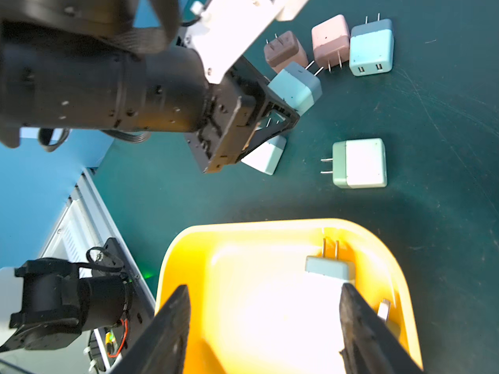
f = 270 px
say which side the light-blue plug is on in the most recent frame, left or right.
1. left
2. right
2.
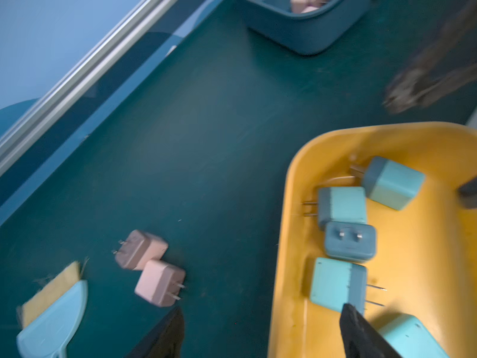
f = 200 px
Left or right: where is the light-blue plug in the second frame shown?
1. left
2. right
2.
